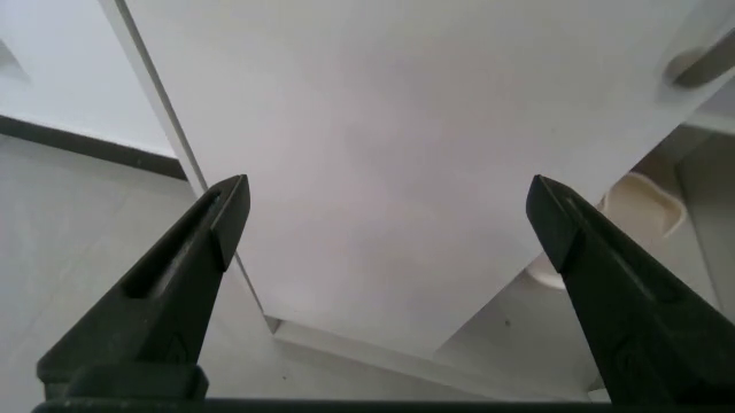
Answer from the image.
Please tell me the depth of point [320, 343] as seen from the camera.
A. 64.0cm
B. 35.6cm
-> A
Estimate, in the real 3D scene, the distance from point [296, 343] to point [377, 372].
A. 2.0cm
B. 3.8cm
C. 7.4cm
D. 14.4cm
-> D
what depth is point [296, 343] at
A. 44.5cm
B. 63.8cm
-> B
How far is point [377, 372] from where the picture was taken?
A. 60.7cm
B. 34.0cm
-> A
